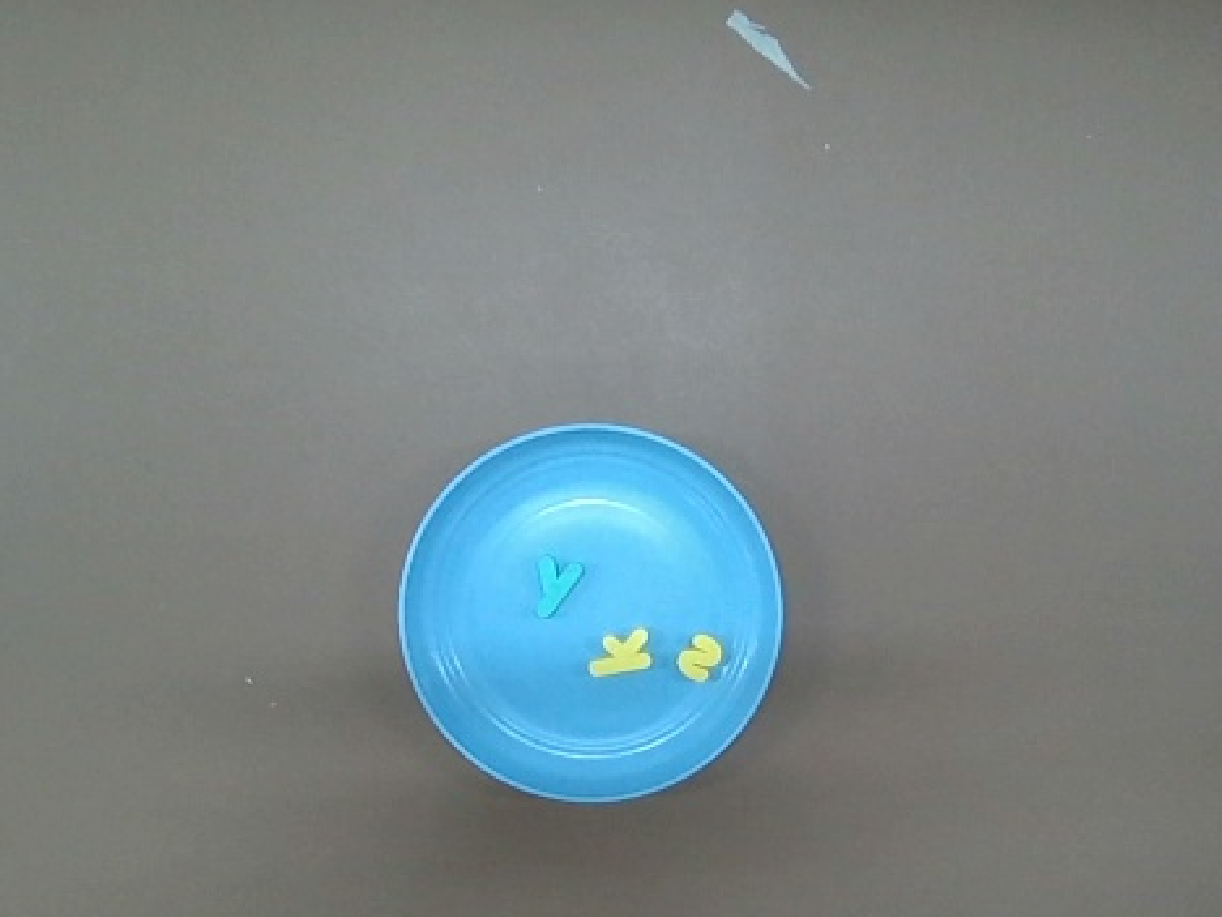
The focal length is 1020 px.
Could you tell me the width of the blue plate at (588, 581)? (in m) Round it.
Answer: 0.20
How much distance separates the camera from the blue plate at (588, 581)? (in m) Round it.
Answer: 0.54
